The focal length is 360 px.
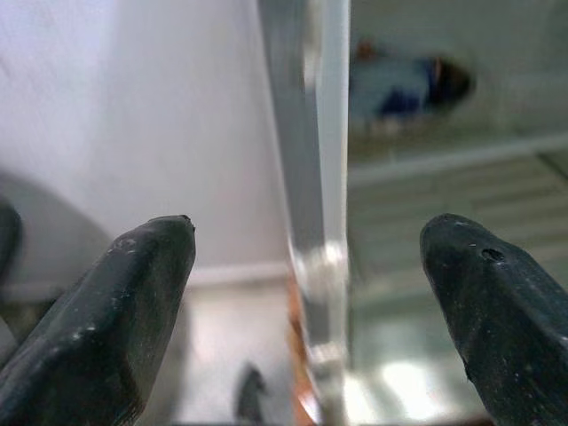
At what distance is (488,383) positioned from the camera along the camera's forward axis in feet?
0.24

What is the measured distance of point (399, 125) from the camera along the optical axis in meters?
0.31

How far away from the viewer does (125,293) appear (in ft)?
0.20

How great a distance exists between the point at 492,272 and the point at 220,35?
1.837ft

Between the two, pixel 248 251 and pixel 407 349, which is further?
pixel 248 251

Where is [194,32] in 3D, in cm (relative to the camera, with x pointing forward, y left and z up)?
(53.2, 13.3, 26.8)

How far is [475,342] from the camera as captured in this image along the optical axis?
3.00 inches

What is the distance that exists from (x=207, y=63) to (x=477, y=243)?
22.31 inches

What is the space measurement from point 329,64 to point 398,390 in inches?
21.25

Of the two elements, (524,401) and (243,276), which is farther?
(243,276)

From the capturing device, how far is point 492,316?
70mm

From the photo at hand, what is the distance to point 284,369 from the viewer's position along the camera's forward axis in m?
0.81

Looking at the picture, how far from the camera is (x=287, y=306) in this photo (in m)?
0.92

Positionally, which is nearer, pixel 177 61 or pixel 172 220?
pixel 172 220

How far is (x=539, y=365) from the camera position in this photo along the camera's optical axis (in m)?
0.06

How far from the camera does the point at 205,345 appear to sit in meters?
0.87

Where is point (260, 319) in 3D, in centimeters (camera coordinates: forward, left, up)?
(89.8, 6.1, -26.2)

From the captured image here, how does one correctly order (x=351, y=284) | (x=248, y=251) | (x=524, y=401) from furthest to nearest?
(x=248, y=251), (x=351, y=284), (x=524, y=401)

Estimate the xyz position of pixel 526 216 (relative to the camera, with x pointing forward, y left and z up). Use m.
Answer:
(0.452, -0.304, -0.004)

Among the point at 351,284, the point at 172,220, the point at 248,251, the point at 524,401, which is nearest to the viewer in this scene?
the point at 524,401

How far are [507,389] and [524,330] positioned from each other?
14mm

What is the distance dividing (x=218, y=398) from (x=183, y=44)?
701mm

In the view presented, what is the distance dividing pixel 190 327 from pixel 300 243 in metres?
0.79
